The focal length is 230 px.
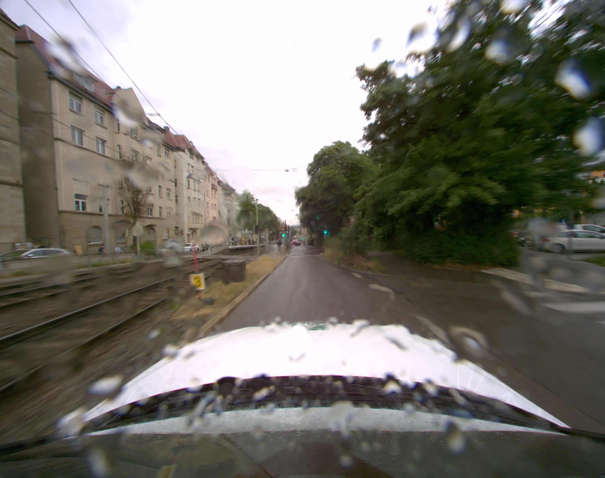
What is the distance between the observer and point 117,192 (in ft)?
90.7

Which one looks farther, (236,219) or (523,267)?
(236,219)

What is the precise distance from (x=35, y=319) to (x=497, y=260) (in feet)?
43.7

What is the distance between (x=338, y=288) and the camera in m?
7.31

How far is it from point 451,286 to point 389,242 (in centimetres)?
1147

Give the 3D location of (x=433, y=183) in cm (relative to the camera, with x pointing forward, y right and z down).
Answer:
(785, 438, -185)

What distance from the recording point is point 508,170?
7455 millimetres

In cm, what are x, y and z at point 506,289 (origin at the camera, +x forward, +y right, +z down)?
(601, 531, 135)

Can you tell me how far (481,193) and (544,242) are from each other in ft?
45.3

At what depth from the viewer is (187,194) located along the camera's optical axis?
44.4 m

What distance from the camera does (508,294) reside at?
18.3ft

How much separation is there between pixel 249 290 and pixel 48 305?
5645 mm

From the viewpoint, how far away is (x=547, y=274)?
715cm

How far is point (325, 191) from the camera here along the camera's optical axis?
2801 centimetres

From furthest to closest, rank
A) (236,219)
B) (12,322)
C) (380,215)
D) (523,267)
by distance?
1. (236,219)
2. (380,215)
3. (523,267)
4. (12,322)

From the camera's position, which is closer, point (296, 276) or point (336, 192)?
point (296, 276)

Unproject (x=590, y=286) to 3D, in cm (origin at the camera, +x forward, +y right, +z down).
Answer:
(573, 719, 123)

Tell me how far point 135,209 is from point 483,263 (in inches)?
1185

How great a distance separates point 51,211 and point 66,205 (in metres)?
1.28

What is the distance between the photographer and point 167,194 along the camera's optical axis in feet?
126

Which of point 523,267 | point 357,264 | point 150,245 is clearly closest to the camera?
point 523,267

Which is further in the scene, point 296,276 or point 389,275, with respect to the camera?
point 296,276

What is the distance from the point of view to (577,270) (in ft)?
24.6
